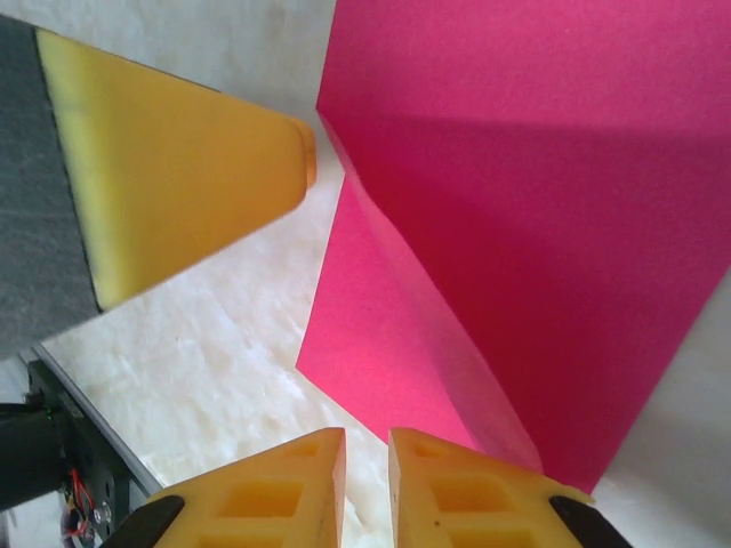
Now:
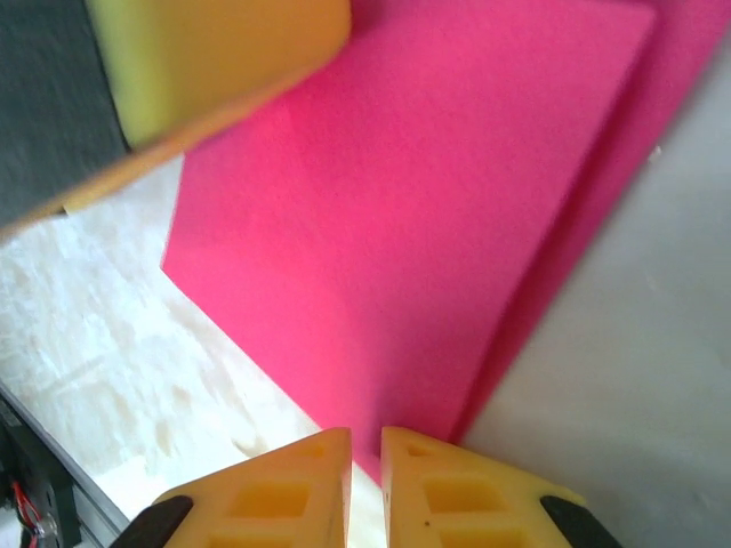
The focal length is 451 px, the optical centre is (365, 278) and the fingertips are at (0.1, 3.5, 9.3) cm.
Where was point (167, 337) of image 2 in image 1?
[266, 374]
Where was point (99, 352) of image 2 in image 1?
[189, 370]
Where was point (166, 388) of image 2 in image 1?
[255, 415]
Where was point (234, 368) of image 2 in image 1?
[331, 414]
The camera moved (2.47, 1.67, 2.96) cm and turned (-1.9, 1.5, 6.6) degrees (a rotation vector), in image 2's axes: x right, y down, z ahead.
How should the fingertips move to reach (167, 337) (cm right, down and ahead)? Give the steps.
Same point in image 1: (266, 374)
Lens distortion: small
Without the rotation = (266, 374) rotated by (1.9, -1.5, -6.6) degrees = (265, 370)
Parallax in x = 265 - 167 = 98 px
Pixels from centre = 265 - 365 = -100 px
Depth = (focal length · move right - pixels from centre · move ahead) / parallax = (451 · 2.47 - (-100) · 2.96) / 98 = (1113.97 - (-296)) / 98 = 1409.97 / 98 = 14.4 cm
Right of the camera = (x - centre x) · depth / focal length = (167 - 365) · 14.4 / 451 = -6.3 cm
Down from the camera = (y - centre y) · depth / focal length = (337 - 278) · 14.4 / 451 = 1.9 cm
Offset = (right, down, depth) - fingertips = (-6.3, 1.9, 14.4) - (0.1, 3.5, 9.3) = (-6.4, -1.6, 5.1) cm
Between the fingers? no
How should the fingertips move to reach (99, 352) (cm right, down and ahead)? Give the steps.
Same point in image 1: (189, 370)
Lens distortion: small
Without the rotation = (189, 370) rotated by (1.9, -1.5, -6.6) degrees = (188, 376)
Parallax in x = 188 - 99 = 89 px
Pixels from centre = 188 - 365 = -177 px
Depth = (focal length · move right - pixels from centre · move ahead) / parallax = (451 · 2.47 - (-177) · 2.96) / 89 = (1113.97 - (-523.92)) / 89 = 1637.89 / 89 = 18.4 cm
Right of the camera = (x - centre x) · depth / focal length = (99 - 365) · 18.4 / 451 = -10.9 cm
Down from the camera = (y - centre y) · depth / focal length = (352 - 278) · 18.4 / 451 = 3.0 cm
Offset = (right, down, depth) - fingertips = (-10.9, 3.0, 18.4) - (0.1, 3.5, 9.3) = (-11.0, -0.5, 9.1) cm
Between the fingers? no
